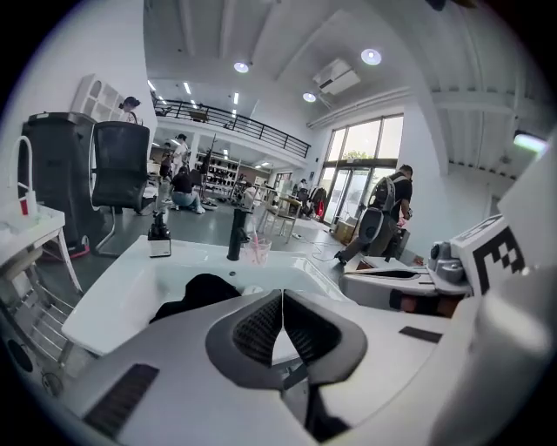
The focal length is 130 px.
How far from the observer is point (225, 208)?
3037 millimetres

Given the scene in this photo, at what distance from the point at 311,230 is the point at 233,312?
133.58 inches

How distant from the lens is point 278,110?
4454mm

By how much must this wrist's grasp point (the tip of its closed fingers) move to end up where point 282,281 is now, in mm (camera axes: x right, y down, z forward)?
(-1, 161, 367)

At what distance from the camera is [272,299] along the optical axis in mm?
93

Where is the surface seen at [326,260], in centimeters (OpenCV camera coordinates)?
(71.6, 53.6, 194.5)

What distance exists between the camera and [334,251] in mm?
2391

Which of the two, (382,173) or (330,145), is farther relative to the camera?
(330,145)

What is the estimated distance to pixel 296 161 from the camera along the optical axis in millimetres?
5624

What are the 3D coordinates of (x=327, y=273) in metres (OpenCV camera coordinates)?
(0.607, 0.615, 1.593)

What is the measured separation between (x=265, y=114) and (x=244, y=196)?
377.6 cm

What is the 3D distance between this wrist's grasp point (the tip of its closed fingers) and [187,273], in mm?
370

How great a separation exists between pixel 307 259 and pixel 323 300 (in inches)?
20.79

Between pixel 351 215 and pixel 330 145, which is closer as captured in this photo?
pixel 351 215

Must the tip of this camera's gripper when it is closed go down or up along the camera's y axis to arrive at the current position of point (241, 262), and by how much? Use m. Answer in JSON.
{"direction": "down", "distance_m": 0.074}

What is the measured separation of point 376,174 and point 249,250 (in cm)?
445.7

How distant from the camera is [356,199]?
383.2 centimetres

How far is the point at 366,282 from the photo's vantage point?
10.4 centimetres

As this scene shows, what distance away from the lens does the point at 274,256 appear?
1.732 ft

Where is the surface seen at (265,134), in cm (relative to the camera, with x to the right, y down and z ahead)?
(-64.4, -377.4, 481.4)

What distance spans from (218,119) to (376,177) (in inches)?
235.25

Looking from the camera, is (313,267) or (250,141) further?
(250,141)

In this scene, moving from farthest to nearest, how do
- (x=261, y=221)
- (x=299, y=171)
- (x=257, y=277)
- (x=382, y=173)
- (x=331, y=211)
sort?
(x=299, y=171) → (x=331, y=211) → (x=382, y=173) → (x=261, y=221) → (x=257, y=277)

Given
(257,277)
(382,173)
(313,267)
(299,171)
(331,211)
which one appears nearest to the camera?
(257,277)

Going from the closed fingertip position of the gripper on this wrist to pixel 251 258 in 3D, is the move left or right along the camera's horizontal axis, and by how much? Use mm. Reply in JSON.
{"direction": "left", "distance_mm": 102}

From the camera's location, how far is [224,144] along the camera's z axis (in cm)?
453.4

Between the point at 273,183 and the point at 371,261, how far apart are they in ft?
18.964
